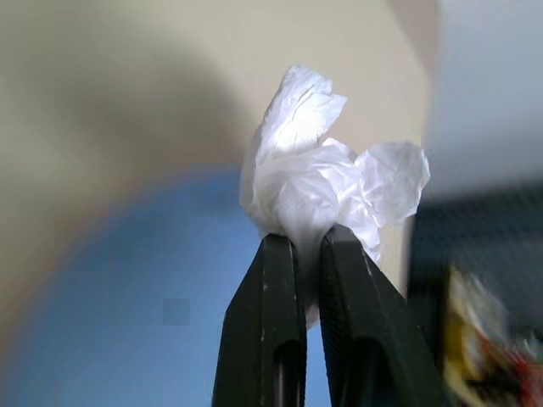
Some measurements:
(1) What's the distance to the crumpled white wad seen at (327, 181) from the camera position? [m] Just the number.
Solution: 0.094
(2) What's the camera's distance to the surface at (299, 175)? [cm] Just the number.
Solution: 9.0
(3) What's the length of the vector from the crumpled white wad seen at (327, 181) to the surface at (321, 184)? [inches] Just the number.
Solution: 0.2
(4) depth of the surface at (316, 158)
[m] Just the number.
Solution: 0.101
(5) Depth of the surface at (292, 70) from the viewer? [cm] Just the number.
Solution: 10.9
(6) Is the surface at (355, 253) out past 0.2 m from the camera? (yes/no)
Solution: No
